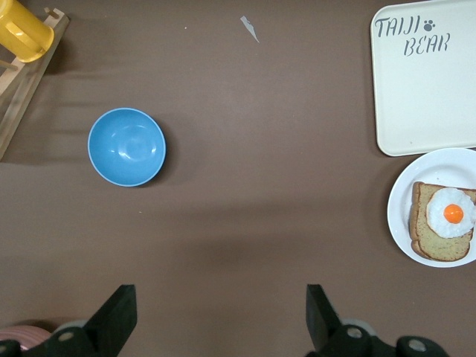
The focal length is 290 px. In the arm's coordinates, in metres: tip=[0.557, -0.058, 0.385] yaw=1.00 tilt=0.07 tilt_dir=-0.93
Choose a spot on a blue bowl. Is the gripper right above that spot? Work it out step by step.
Blue bowl: at (126, 141)
Where the gripper would land: (239, 183)
Error right in the picture ≈ -0.206 m
Error up in the picture ≈ 0.084 m
Picture right, in the arm's axes = (cos(yaw), sin(yaw)) = (cos(1.00), sin(1.00)) = (0.540, 0.841)
Picture up, in the arm's axes = (-sin(yaw), cos(yaw)) = (-0.841, 0.540)
Move = error right × picture right + error up × picture up = -0.206 × (0.540, 0.841) + 0.084 × (-0.841, 0.540) = (-0.182, -0.128) m
Target = tip + move = (0.557, -0.058) + (-0.182, -0.128) = (0.375, -0.186) m
Distance to move = √((-0.182)² + (-0.128)²) = 0.223 m
Lined up (within 0.02 m)? 0.223 ≥ 0.02, so no
